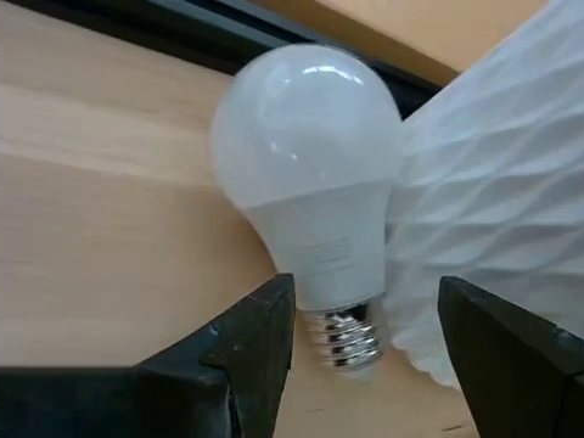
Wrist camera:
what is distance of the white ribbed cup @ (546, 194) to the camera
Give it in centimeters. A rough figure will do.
9 cm

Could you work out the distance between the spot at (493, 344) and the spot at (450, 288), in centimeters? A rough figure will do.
2 cm

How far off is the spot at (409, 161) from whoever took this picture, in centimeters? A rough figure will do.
13 cm

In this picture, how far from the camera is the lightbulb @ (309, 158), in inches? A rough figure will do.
4 in

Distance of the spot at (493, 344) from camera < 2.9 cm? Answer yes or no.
no

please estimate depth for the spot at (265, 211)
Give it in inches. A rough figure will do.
4 in

